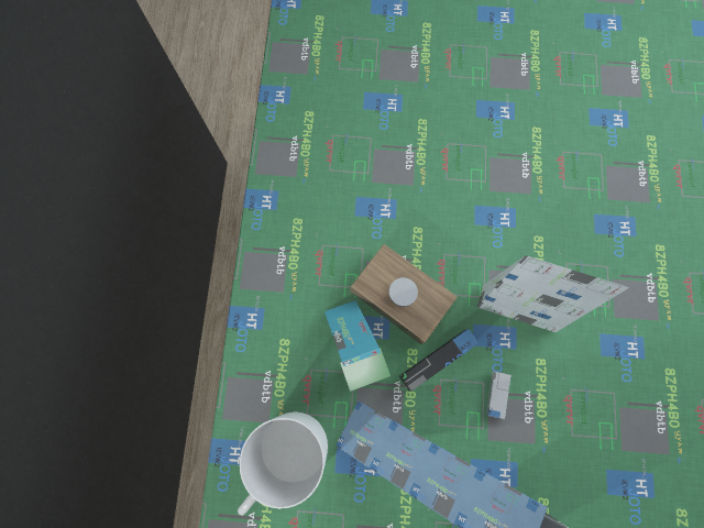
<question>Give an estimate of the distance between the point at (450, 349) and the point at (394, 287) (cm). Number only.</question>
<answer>10.9</answer>
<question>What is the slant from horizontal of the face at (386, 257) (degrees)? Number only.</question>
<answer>0</answer>
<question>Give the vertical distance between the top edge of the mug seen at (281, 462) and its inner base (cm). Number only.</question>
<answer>11.6</answer>
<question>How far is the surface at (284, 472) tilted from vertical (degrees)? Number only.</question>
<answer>89</answer>
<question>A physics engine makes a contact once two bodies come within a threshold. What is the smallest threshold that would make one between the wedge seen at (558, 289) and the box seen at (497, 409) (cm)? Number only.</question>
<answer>7.8</answer>
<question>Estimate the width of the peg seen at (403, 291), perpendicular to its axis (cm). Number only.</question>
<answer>3.8</answer>
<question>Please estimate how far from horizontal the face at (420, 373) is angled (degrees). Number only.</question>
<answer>0</answer>
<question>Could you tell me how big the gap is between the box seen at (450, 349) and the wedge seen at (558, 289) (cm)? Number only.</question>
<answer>4.0</answer>
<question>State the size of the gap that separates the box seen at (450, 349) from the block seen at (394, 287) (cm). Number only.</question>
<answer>1.8</answer>
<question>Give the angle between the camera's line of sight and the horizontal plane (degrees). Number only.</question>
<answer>76</answer>
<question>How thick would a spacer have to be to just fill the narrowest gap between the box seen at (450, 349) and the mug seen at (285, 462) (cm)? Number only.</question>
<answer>12.2</answer>
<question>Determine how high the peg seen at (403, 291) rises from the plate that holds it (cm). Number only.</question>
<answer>0.7</answer>
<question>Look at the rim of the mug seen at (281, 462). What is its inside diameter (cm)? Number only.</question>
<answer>8.8</answer>
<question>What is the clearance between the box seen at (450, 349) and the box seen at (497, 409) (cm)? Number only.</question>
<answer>4.4</answer>
